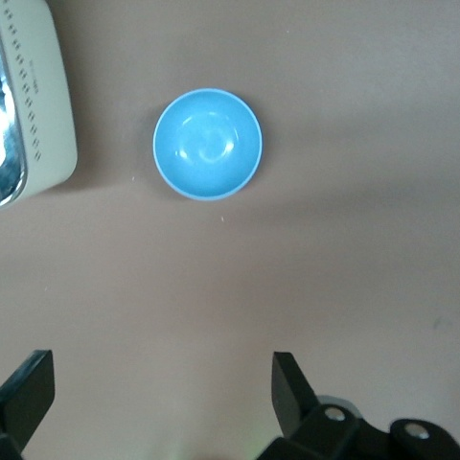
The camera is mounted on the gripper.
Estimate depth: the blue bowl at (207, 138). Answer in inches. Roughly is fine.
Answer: Roughly 19 inches from the viewpoint.
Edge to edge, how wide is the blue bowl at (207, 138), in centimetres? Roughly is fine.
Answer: That'd be about 14 centimetres.
